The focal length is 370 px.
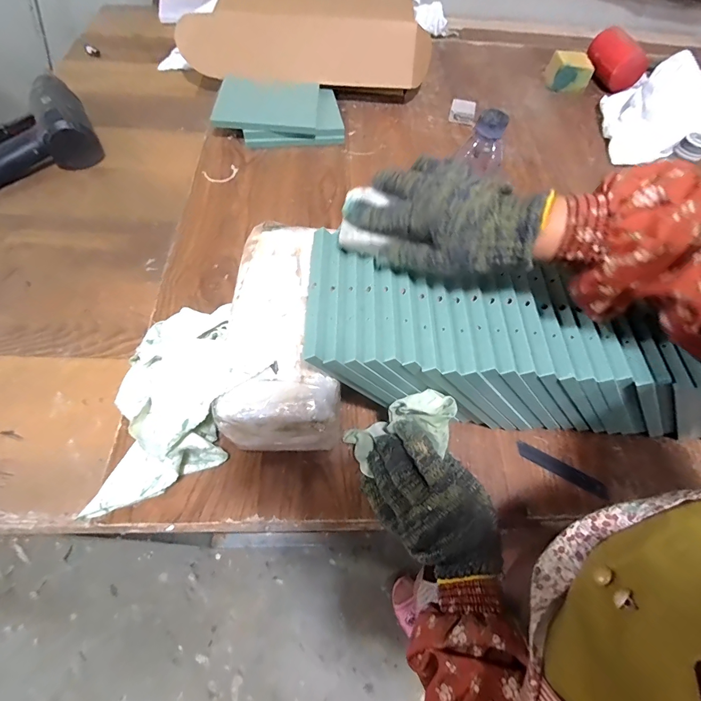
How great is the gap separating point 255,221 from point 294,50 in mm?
365

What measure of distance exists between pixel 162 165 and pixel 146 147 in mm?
59

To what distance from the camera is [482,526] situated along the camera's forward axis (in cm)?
32.3

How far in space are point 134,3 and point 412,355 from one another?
3.855 ft

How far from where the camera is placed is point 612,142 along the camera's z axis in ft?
2.26

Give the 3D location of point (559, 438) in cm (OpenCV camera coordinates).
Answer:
(23.6, 9.9, 41.3)

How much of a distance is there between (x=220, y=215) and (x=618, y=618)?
23.47 inches

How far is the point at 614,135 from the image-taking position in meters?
0.69

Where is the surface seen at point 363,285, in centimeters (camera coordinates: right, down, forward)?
(1.2, -5.8, 32.6)

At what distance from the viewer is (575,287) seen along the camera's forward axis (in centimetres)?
28.1

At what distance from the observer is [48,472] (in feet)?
1.16

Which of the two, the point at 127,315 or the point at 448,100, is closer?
the point at 127,315

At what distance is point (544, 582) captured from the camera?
0.25m

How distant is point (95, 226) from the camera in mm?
517

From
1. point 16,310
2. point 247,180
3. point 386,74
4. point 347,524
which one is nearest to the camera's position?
point 347,524

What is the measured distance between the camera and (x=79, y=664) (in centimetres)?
87.4

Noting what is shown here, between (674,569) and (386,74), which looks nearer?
(674,569)

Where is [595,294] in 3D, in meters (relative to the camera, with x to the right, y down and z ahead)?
(0.180, -0.041, 0.268)

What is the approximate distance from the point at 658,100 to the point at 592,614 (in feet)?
2.85

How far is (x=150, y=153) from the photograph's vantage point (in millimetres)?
606

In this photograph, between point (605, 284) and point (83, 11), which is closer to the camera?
point (605, 284)

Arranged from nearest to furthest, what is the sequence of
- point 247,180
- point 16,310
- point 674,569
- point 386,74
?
point 674,569 → point 16,310 → point 247,180 → point 386,74

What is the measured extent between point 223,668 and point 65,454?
0.90 metres
